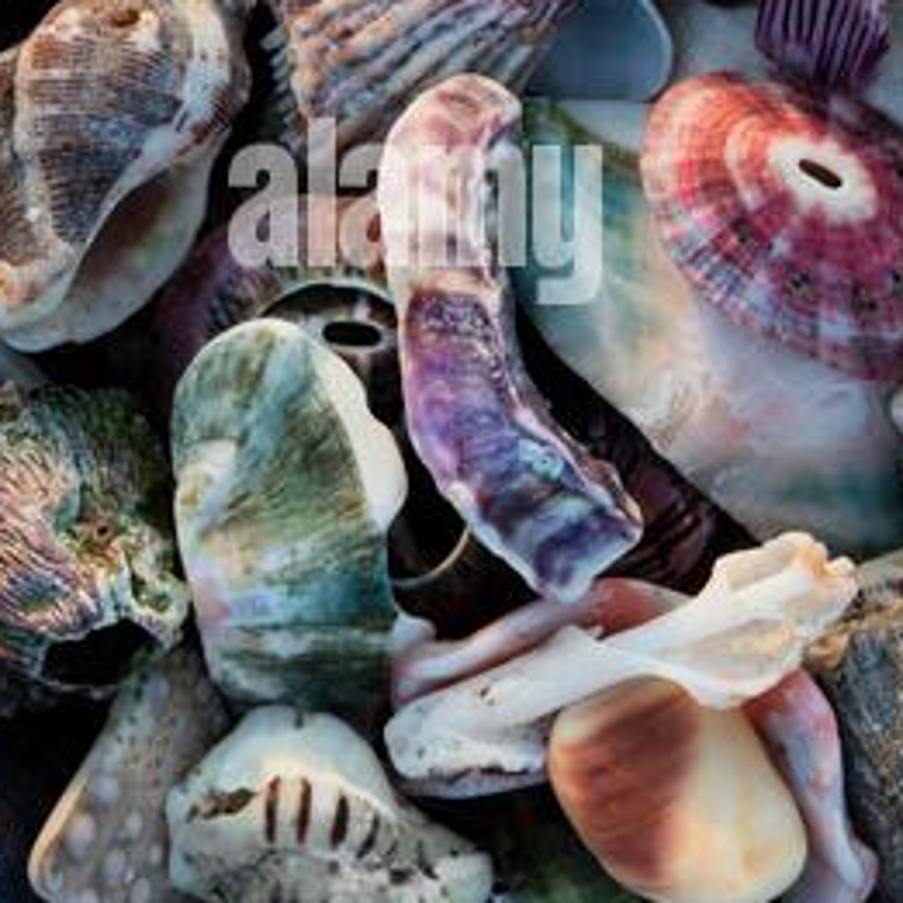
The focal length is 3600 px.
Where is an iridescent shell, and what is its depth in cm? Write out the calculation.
Position in the image: (482, 347)
Edges: (420, 98), (551, 596)
Apparent span = sqrt((551 - 420)**2 + (596 - 98)**2) = 515 px
Physical span ~ 3.9 cm
Distance = focal length * physical span / apparent span = 3600 * 3.9 / 515 = 27.3 cm
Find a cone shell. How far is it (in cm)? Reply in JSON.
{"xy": [115, 126], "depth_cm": 27.6}
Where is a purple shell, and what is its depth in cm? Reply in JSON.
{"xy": [818, 8], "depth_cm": 28.2}
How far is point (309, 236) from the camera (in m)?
0.284
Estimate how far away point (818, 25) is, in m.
0.284
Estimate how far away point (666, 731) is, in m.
0.268
